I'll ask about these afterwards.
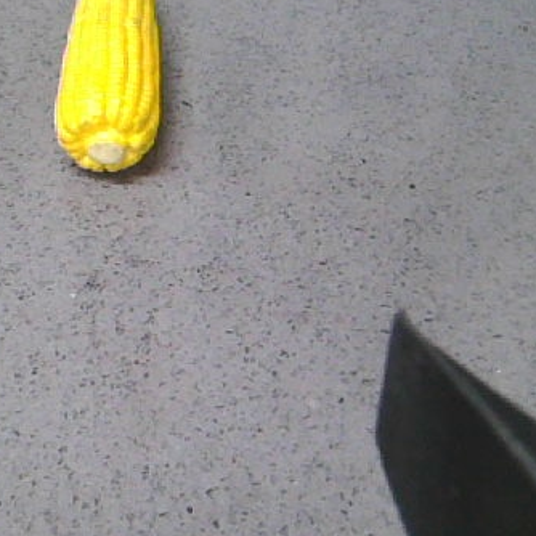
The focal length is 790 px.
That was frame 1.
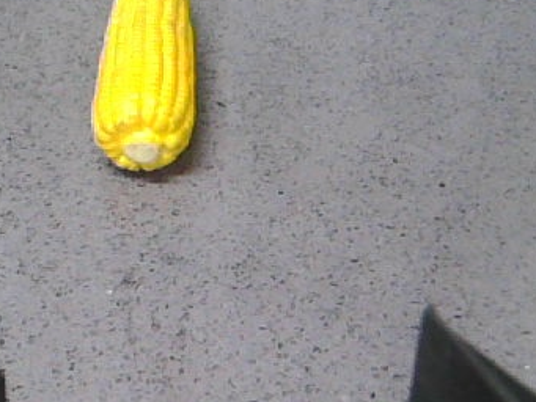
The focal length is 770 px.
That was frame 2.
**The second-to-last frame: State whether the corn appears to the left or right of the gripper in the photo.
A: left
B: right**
A

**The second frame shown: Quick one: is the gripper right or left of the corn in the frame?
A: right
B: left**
A

